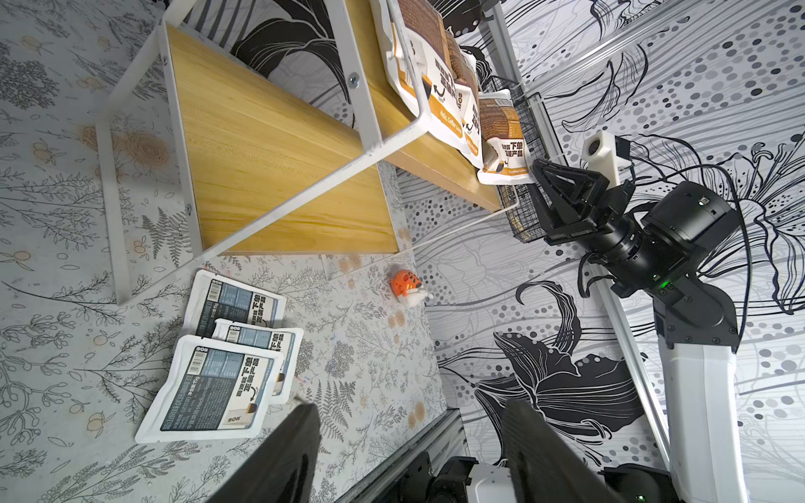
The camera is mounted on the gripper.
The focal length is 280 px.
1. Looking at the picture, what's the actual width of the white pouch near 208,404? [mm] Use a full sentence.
Edge to edge, the white pouch near 208,404 spans 121 mm.
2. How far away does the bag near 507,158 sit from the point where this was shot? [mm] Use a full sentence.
Relative to the camera, the bag near 507,158 sits at a depth of 333 mm.
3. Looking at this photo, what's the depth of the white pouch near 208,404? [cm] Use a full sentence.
The estimated depth of the white pouch near 208,404 from the camera is 32 cm.
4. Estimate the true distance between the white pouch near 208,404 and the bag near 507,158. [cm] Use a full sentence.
The bag near 507,158 lies at a distance from the white pouch near 208,404 of about 43 cm.
